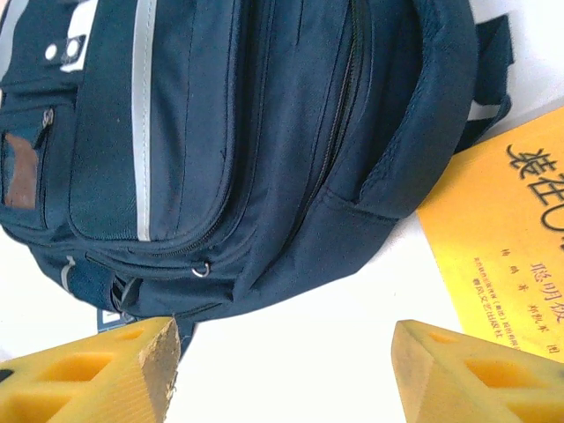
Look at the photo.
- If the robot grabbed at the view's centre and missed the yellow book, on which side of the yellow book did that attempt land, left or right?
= left
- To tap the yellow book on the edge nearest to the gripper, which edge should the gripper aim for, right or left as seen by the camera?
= left
